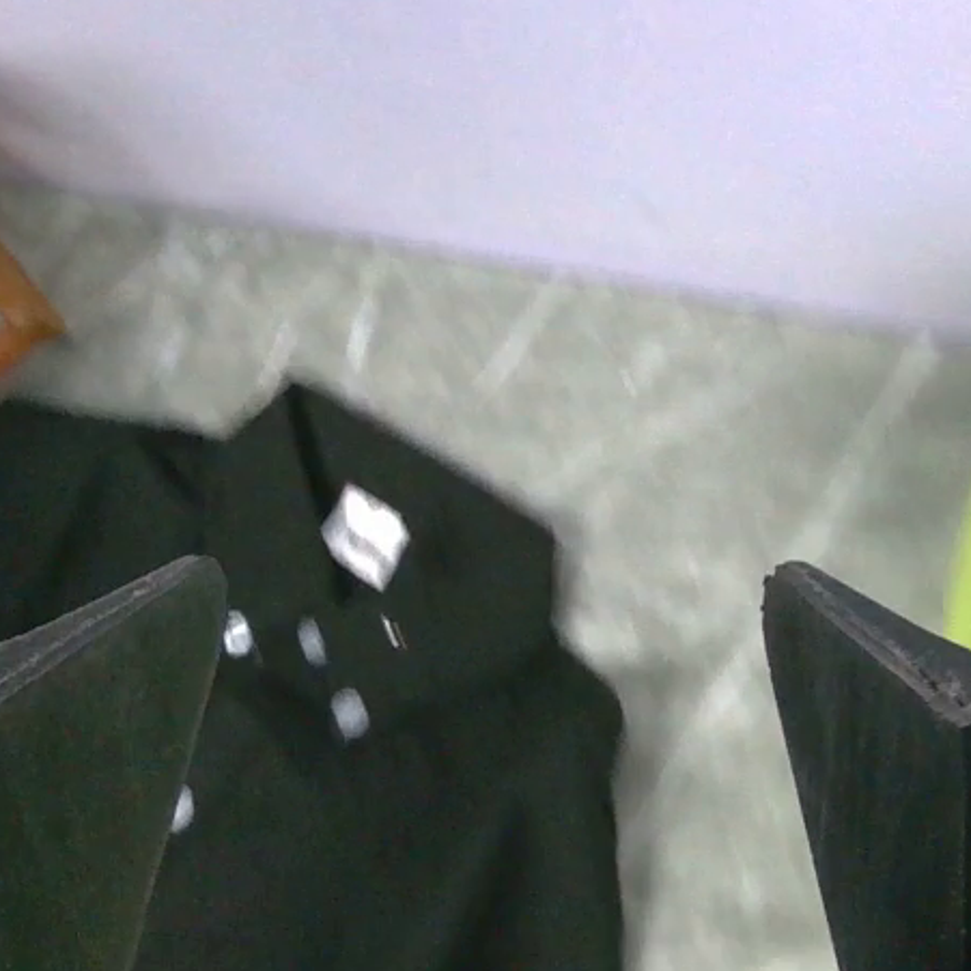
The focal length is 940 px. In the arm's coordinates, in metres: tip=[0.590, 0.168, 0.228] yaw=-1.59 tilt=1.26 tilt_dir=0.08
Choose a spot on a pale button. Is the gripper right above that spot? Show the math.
Pale button: pixel (349, 709)
Spot straight below the gripper: (684, 718)
Gap right in the image ≈ -0.127 m
Gap up in the image ≈ 0.005 m
Image right, in the arm's axes = (cos(yaw), sin(yaw)) = (cos(-1.59), sin(-1.59)) = (-0.019, -1.000)
Image up, in the arm's axes = (-sin(yaw), cos(yaw)) = (1.000, -0.019)
Move = gap right * image right + gap up * image up = -0.127 * (-0.019, -1.000) + 0.005 * (1.000, -0.019) = (0.007, 0.127) m
Target = tip + move = (0.590, 0.168) + (0.007, 0.127) = (0.597, 0.295) m
Length of the move = sqrt(0.007^2 + 0.127^2) = 0.127 m
Lined up (within 0.02 m)? 0.127 >= 0.02, so no
